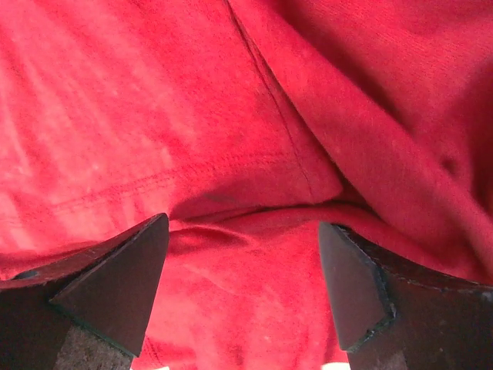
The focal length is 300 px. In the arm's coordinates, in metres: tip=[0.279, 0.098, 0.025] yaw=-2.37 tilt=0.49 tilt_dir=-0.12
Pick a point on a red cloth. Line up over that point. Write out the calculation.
Red cloth: pixel (252, 119)
Spot straight below the gripper: (242, 221)
Error right in the picture ~ 0.004 m
Error up in the picture ~ 0.050 m
Picture right, in the arm's axes = (cos(yaw), sin(yaw)) = (cos(-2.37), sin(-2.37)) = (-0.717, -0.697)
Picture up, in the arm's axes = (-sin(yaw), cos(yaw)) = (0.697, -0.717)
Move = error right * picture right + error up * picture up = 0.004 * (-0.717, -0.697) + 0.050 * (0.697, -0.717) = (0.032, -0.039) m
Goal = tip + move = (0.279, 0.098) + (0.032, -0.039) = (0.311, 0.059) m
Length of the move = sqrt(0.032**2 + (-0.039)**2) = 0.050 m
Already lined up (within 0.02 m)? 0.050 >= 0.02, so no
